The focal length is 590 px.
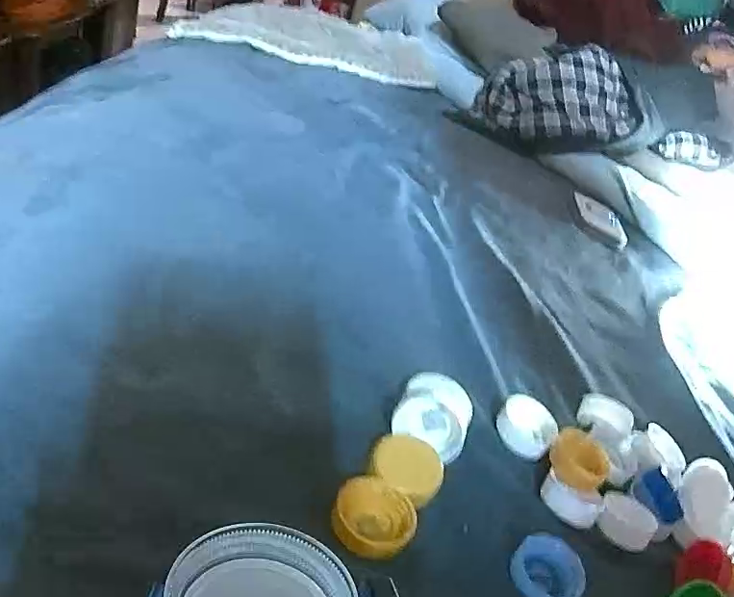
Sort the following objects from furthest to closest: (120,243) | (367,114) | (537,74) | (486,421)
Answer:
(537,74), (367,114), (120,243), (486,421)

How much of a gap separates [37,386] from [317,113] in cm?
46.1

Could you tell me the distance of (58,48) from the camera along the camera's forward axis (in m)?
1.263

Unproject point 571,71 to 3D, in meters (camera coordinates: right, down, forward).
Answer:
(0.292, -0.328, 0.757)

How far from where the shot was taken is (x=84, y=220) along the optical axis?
308 millimetres

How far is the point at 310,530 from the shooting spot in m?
0.189

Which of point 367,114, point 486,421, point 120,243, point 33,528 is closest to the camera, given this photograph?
point 33,528

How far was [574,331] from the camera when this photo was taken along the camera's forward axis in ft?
1.286

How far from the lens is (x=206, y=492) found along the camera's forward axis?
0.615 ft

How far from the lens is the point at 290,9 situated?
1.100 meters

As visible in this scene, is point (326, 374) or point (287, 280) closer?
point (326, 374)

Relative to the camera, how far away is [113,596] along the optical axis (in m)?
0.144

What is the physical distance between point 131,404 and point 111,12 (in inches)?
72.84

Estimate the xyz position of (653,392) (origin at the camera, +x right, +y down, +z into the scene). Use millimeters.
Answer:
(197, 52, 368)

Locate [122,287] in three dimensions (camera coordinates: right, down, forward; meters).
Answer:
(-0.115, -0.009, 0.267)

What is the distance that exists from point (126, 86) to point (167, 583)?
20.42 inches

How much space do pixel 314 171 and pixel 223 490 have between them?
31.1cm

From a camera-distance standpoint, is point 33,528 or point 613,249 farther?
point 613,249

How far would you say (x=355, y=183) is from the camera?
46.1 centimetres

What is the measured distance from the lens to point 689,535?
24.1cm

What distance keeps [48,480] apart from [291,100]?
1.712 feet

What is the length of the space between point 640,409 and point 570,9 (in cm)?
145.7

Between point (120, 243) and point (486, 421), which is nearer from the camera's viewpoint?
point (486, 421)
